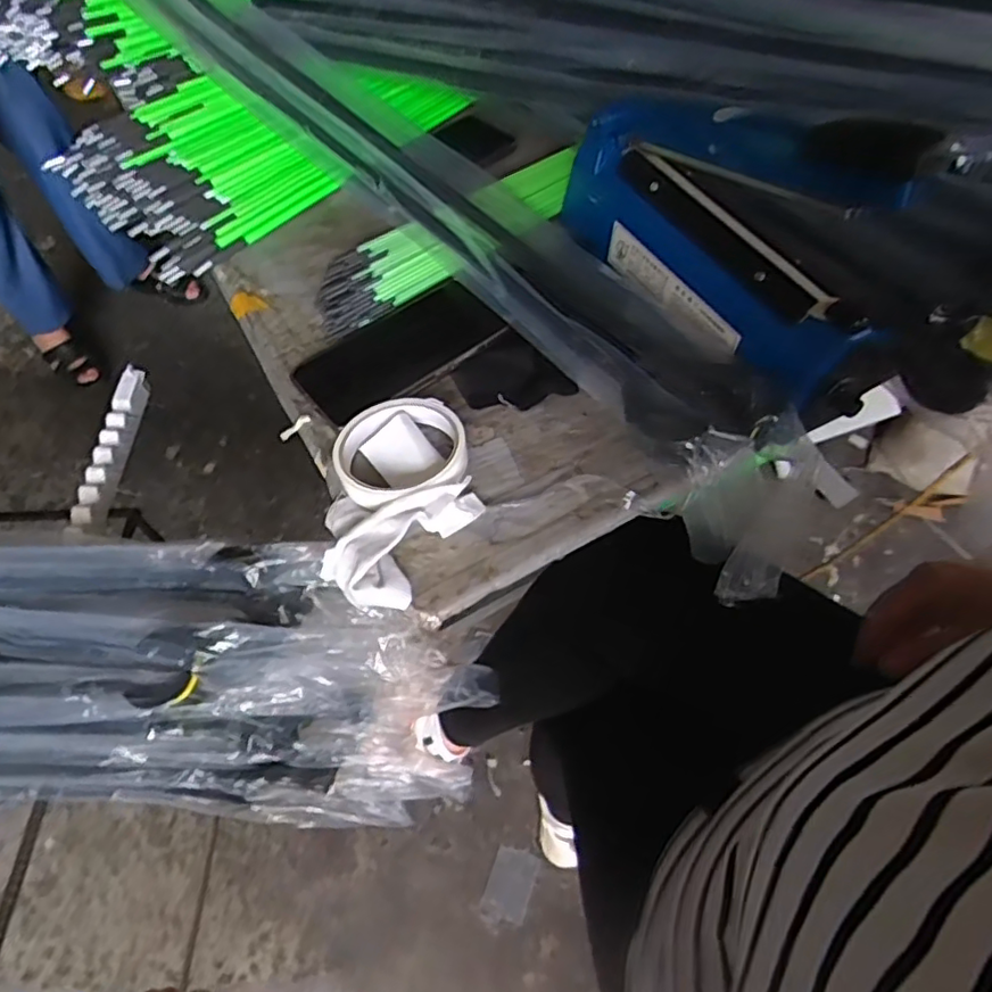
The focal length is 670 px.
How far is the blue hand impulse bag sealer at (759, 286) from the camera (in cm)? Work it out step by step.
Opposite edges: (586, 128), (891, 373)
True size ≈ 27.0 cm
Size in pixels = √((891 - 586)² + (373 - 128)²) = 391 px
Depth = focal length · true size / size in pixels = 670 · 27.0 / 391 = 46.3 cm
